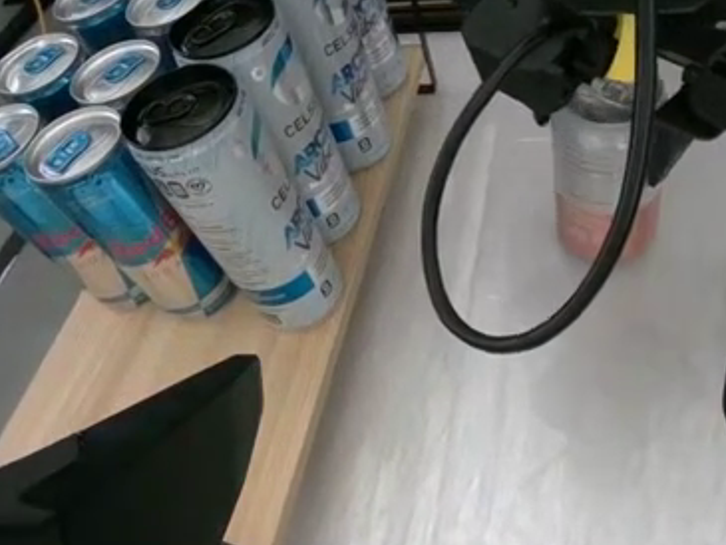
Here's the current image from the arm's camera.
1. Depth reading at the point at (x=219, y=140)? Roughly is fine.
about 28 cm
2. How far into the scene is the point at (x=295, y=432), counting from the camera? Roughly is fine.
about 35 cm
3. Tell me which of the point at (x=10, y=46) and the point at (x=542, y=271) is more distant from the lens.
the point at (x=10, y=46)
